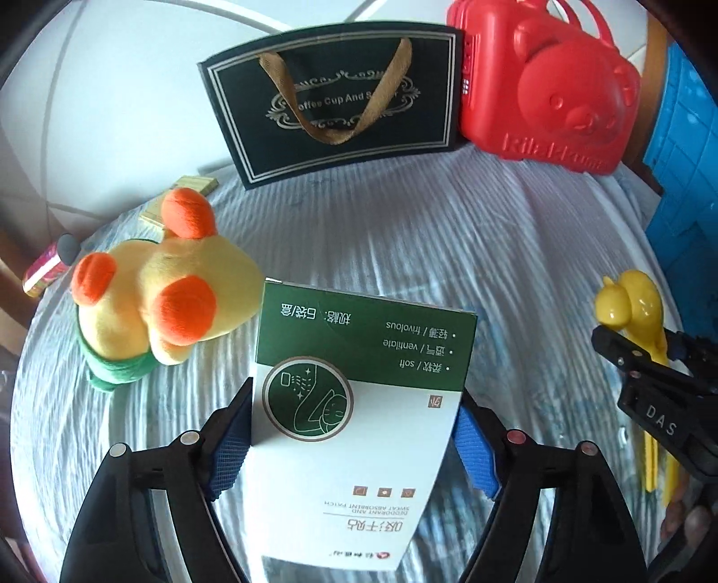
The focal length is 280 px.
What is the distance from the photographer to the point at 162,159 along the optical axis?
0.316 metres

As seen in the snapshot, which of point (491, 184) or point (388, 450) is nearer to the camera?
point (388, 450)

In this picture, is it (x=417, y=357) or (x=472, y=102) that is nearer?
(x=417, y=357)

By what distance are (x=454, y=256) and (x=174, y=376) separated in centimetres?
25.3

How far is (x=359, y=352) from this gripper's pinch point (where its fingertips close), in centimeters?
4.3

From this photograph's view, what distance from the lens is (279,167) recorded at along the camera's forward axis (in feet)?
0.932

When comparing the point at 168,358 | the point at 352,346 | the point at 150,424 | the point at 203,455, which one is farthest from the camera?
the point at 150,424

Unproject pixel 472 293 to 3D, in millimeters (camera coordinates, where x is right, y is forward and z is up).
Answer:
(91, 200, 9)

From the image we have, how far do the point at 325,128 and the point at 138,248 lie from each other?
217 mm

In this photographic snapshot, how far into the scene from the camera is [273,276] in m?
0.227

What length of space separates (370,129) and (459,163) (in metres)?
0.115

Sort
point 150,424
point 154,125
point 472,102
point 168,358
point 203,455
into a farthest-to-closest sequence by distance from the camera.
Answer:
point 154,125
point 472,102
point 150,424
point 168,358
point 203,455

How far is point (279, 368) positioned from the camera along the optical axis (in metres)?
0.092

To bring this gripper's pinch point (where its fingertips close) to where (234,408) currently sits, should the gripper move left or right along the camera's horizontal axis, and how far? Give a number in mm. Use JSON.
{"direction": "left", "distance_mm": 41}

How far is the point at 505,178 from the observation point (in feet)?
0.894

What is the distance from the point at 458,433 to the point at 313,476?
0.058m

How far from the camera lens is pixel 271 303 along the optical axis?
0.091 metres

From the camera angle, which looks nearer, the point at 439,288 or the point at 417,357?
the point at 417,357

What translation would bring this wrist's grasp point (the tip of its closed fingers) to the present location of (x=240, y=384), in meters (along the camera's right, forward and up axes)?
(-0.081, 0.050, -0.021)

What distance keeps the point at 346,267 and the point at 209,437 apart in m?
0.174

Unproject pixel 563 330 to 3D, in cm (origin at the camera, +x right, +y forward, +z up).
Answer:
(16.7, 17.4, -1.9)

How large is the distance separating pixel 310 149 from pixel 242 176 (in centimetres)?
8.6

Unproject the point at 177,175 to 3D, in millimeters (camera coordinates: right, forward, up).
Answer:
(-290, 350, 216)

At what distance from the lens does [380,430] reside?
0.092 m

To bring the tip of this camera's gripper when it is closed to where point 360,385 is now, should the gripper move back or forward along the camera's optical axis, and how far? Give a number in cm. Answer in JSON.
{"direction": "back", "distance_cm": 3.9}

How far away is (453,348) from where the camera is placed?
0.092 meters

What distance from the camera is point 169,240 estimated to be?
0.157 m
